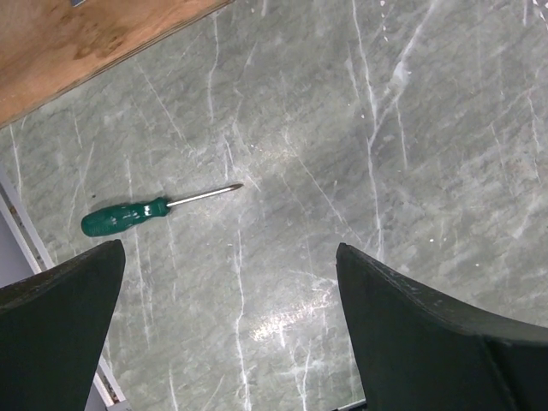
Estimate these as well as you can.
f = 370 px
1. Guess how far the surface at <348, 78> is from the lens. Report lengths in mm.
331
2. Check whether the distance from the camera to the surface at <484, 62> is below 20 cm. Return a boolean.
false
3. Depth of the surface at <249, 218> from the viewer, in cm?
35.3
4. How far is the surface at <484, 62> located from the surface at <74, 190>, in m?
0.397
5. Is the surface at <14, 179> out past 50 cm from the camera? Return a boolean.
false
